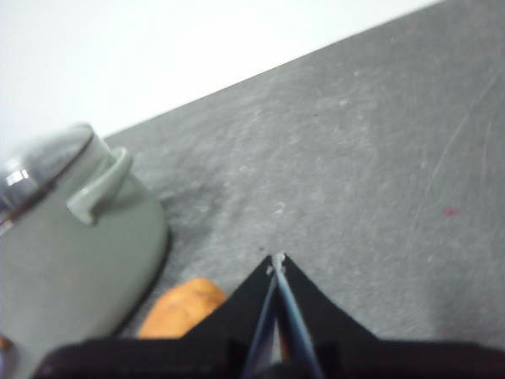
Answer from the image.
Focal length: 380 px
Prompt: Is the lid at (x=29, y=170) on the left or right of the gripper as seen in the photo?
Response: Left.

Prompt: How far should I advance the hand so its fingertips are level with the lid at (x=29, y=170)? Give it in m.
Response: 0.292 m.

